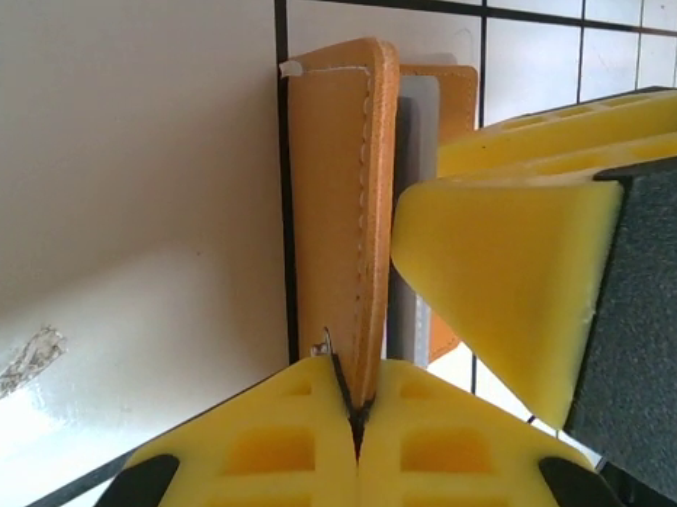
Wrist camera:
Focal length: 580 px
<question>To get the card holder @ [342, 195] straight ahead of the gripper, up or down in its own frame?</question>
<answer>up</answer>
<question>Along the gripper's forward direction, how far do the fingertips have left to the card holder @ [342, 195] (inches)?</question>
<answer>0.6 in</answer>
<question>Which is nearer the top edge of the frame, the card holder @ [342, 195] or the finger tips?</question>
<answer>the card holder @ [342, 195]</answer>
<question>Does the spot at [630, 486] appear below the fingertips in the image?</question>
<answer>yes</answer>
